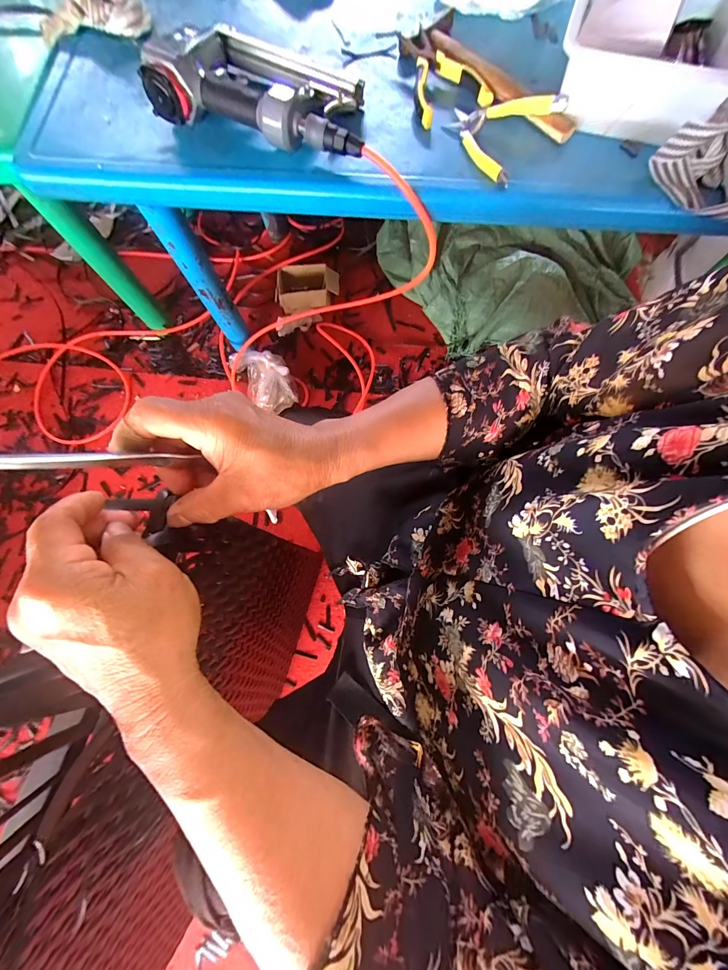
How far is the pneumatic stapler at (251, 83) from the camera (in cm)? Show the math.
Edge pixels: (140, 61), (363, 111)
Real span across the line of sight ≈ 29.9 cm
Apparent span = √((363 − 140)² + (111 − 61)²) = 229 px
Focal length ≈ 350 px
Distance = focal length × real span ÷ apparent span = 350 × 29.9 ÷ 229 = 45.7 cm
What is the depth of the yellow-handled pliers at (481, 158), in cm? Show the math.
Edge pixels: (564, 96), (493, 183)
Real span across the line of sight ≈ 14.6 cm
Apparent span = √((564 − 493)² + (183 − 96)²) = 112 px
Distance = focal length × real span ÷ apparent span = 350 × 14.6 ÷ 112 = 45.6 cm
